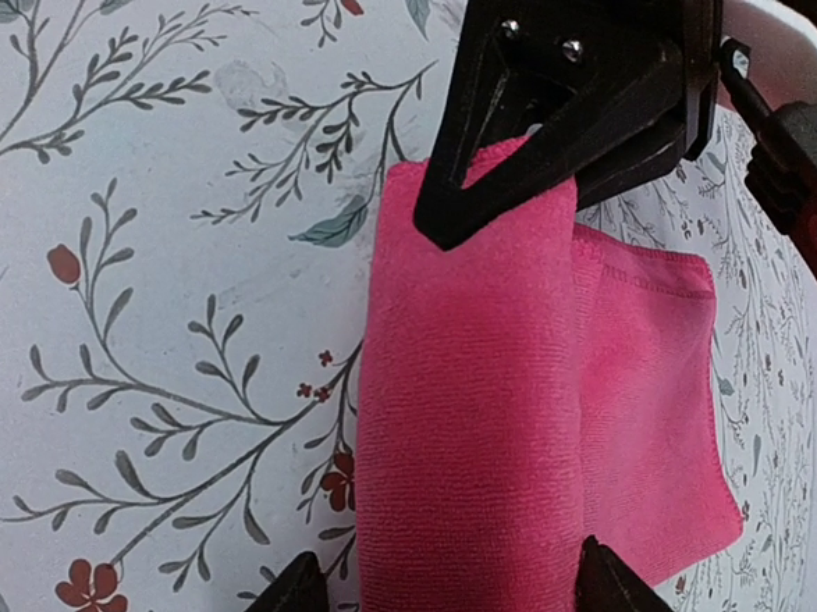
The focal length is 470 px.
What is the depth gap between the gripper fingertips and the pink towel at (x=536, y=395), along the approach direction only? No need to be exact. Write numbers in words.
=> Twenty millimetres
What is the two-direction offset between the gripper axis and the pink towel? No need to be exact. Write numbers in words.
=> Right seventeen millimetres; up thirty-three millimetres
